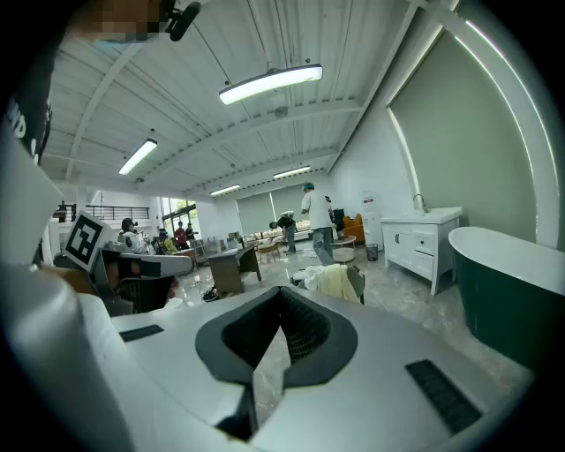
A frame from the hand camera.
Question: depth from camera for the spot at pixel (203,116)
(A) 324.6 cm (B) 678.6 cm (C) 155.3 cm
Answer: C

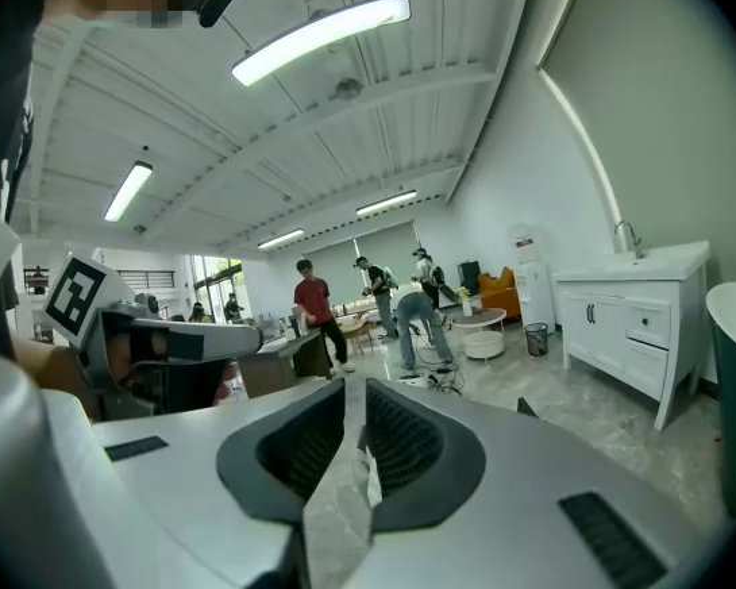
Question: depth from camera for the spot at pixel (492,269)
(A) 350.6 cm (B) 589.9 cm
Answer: A

